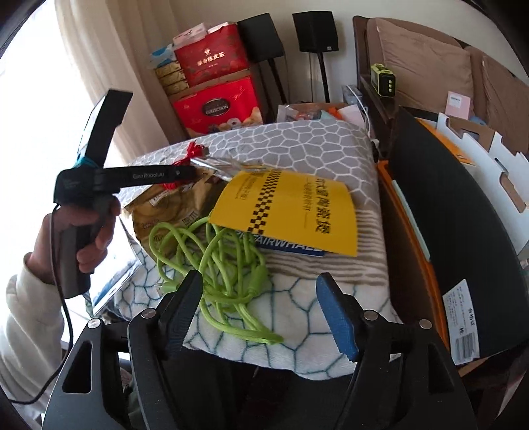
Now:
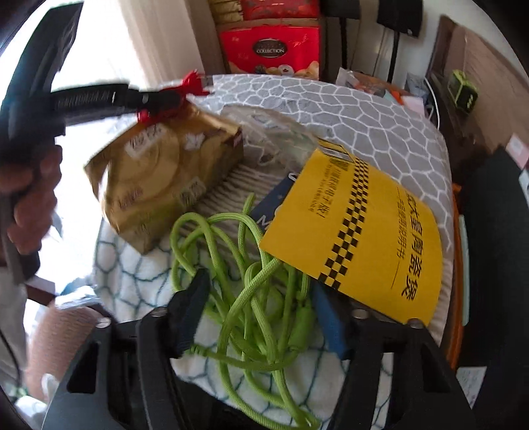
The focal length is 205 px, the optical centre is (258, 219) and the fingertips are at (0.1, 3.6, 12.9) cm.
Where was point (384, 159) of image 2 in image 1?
[301, 164]
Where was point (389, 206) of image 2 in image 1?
[296, 186]
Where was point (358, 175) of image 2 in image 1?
[271, 177]
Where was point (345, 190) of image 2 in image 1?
[259, 189]
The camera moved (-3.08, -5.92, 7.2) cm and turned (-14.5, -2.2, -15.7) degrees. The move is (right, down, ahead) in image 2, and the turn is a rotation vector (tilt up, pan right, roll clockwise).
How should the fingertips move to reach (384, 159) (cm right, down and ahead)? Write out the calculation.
In image 1: (301, 164)
Lens distortion: too large to triangulate
Estimated depth ≈ 17.1 cm
Right of the camera ≈ 12.6 cm
Down from the camera ≈ -6.1 cm
Offset = (right, down, depth) - fingertips = (12.6, -6.1, 17.1) - (0.1, 3.6, 12.9) = (12.5, -9.7, 4.2) cm
Would closing now pinch that exact spot? no
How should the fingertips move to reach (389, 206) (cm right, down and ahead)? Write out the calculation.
In image 1: (296, 186)
Lens distortion: too large to triangulate
Estimated depth ≈ 11.8 cm
Right of the camera ≈ 8.9 cm
Down from the camera ≈ -0.9 cm
Offset = (right, down, depth) - fingertips = (8.9, -0.9, 11.8) - (0.1, 3.6, 12.9) = (8.8, -4.5, -1.1) cm
Would closing now pinch that exact spot? no
